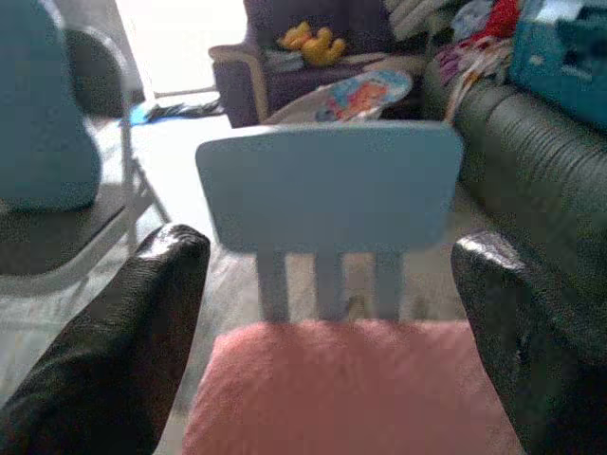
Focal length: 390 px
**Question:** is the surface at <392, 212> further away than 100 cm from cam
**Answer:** No

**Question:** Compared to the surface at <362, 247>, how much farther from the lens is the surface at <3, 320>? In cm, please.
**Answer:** Around 53.9 cm deeper.

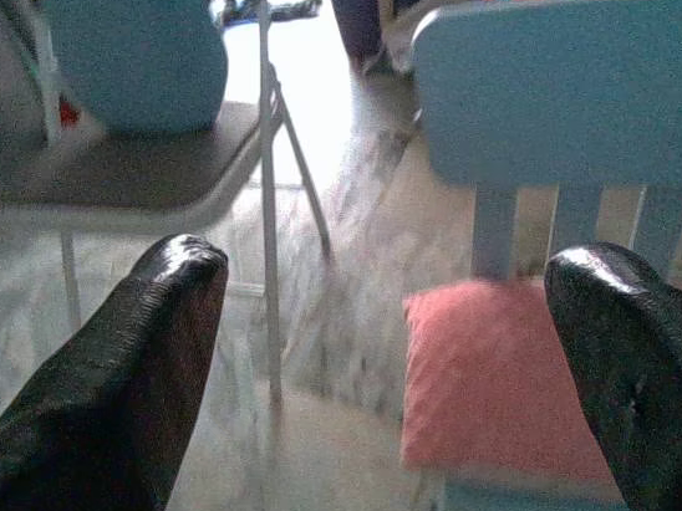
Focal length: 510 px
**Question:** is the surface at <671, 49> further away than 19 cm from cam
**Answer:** Yes

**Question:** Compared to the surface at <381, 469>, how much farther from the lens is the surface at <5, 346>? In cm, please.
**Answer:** Around 25.4 cm deeper.

